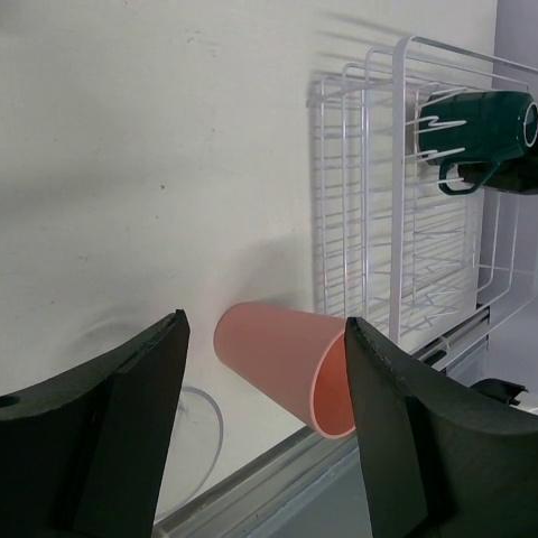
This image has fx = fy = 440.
**Question:** The gripper needs to line up with the green mug; what side-to-side move does that take, in m? Reply in plain English.
**Answer:** The off-center distance of the green mug from the gripper centerline is 0.226 m to the right.

**Question:** Along the approach direction, how far must the gripper still advance to reach the green mug, in m? Reply in plain English.
**Answer:** The along-axis distance from the fingertips to the green mug works out to 0.336 m.

